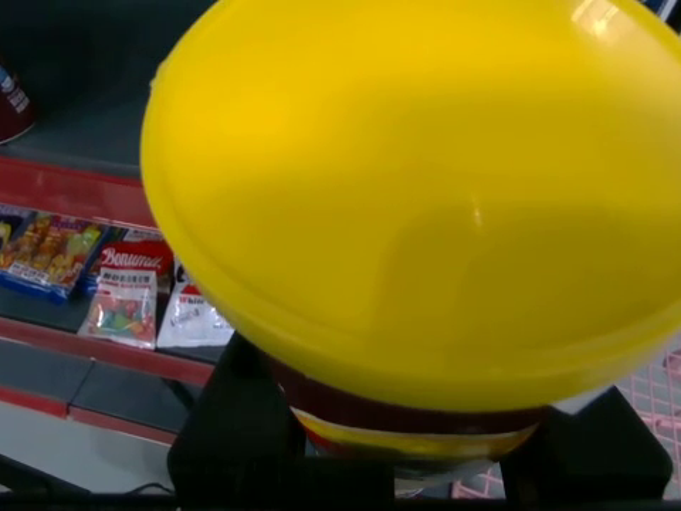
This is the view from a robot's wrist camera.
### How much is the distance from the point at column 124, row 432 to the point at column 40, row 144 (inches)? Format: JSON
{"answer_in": 35.3}

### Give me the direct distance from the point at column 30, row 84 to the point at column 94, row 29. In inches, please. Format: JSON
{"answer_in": 3.6}

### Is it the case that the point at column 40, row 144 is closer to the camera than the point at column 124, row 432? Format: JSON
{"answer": true}

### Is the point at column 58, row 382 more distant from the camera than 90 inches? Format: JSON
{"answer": false}

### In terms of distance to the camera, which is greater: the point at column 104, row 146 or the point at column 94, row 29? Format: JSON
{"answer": "point at column 94, row 29"}

